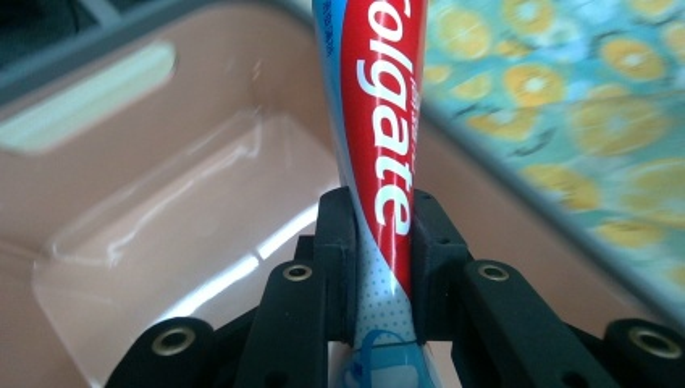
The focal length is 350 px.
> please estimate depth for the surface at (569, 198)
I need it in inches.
8.9 in
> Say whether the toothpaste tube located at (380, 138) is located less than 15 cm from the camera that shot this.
Yes
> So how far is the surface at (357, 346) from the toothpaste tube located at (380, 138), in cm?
4.9 cm
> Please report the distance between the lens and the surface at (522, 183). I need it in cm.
13.2 cm
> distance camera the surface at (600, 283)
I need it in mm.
127 mm
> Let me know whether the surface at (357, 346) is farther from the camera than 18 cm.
No
